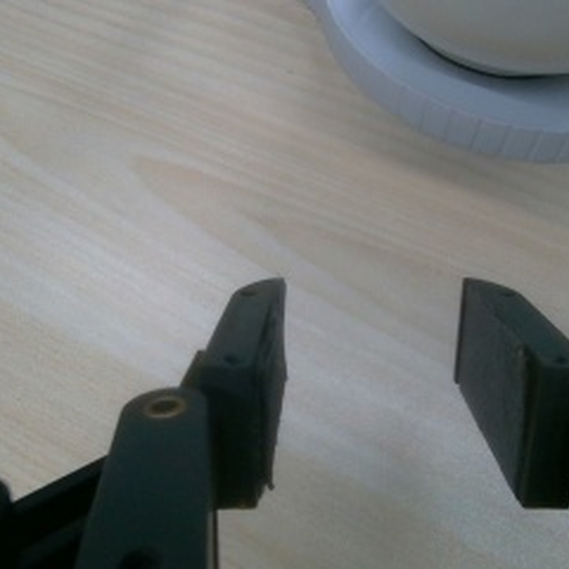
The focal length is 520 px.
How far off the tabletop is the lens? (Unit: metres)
0.145 m

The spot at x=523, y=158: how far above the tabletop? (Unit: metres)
0.000 m

